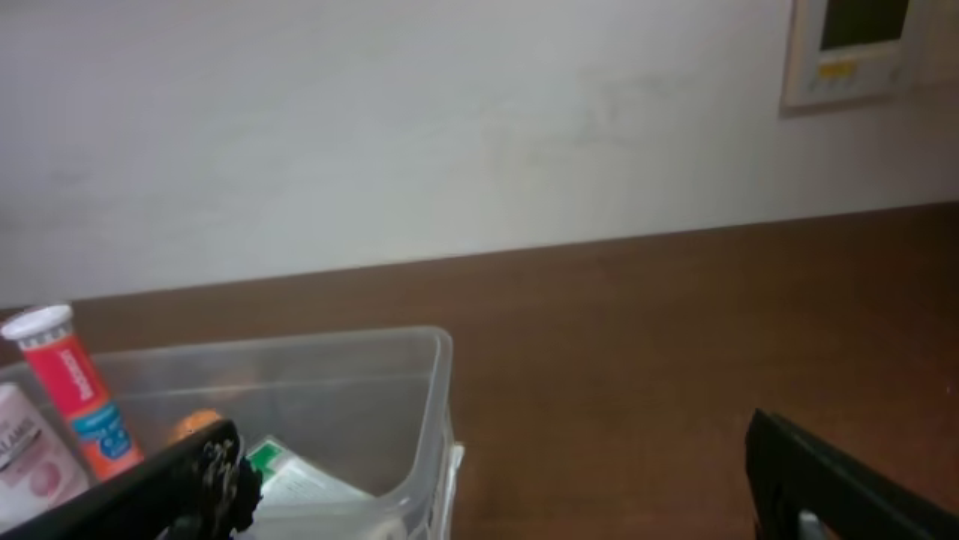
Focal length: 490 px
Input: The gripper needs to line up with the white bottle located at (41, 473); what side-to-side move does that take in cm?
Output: The lateral offset of the white bottle located at (41, 473) from the gripper fingertips is 28.0 cm left.
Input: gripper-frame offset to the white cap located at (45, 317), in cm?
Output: The fingertips will meet the white cap located at (45, 317) after a gripper-frame move of 26.7 cm left, 8.0 cm down and 18.5 cm forward.
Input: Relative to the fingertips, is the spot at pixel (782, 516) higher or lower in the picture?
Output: In the picture, the spot at pixel (782, 516) appears lower than the fingertips.
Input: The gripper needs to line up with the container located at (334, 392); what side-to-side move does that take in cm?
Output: The lateral offset of the container located at (334, 392) from the gripper fingertips is 9.7 cm left.
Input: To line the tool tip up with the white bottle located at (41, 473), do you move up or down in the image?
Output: In image space, the end effector points at the white bottle located at (41, 473) after moving down.
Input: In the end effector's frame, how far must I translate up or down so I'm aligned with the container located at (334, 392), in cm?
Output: For the arm to point straight at the container located at (334, 392), its up/down shift in gripper coordinates is 14.3 cm down.
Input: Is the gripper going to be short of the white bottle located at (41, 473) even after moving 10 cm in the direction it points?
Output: yes
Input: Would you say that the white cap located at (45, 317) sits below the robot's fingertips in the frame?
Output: No.
